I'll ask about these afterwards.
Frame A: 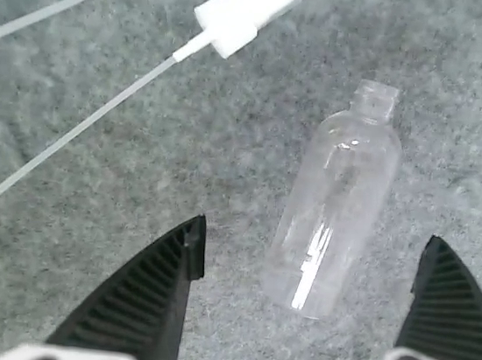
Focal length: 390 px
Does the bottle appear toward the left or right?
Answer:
Right
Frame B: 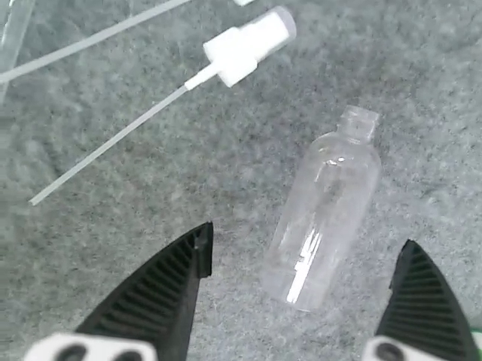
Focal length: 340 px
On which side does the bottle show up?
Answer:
Right
